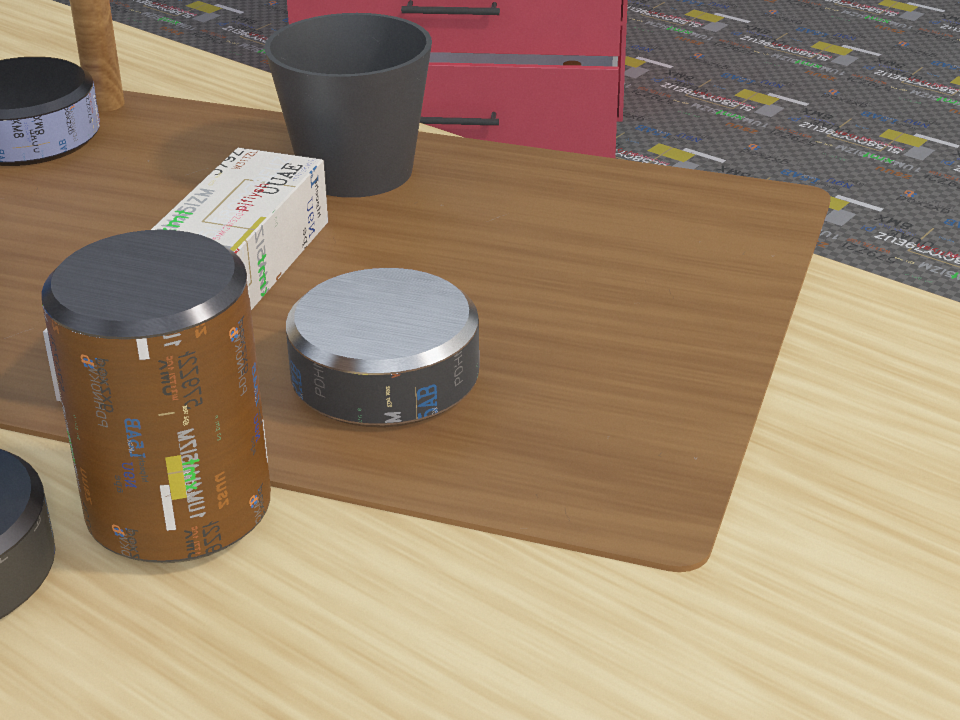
Could you estimate how far the can located at (383, 347) is from the camera? Report lengths in metres. Answer in a sentence. That's 0.660 m.
Compute the depth of point (443, 395) in camera coordinates. Report lengths in metres. Answer in a sentence. Its depth is about 0.669 m.
Less than 2 m between the lens and the cup located at (352, 107)? Yes or no? yes
How much further away from here is point (487, 439) than point (474, 717)? Report lengths in metres. Answer in a sentence. I'd say 0.129 m.
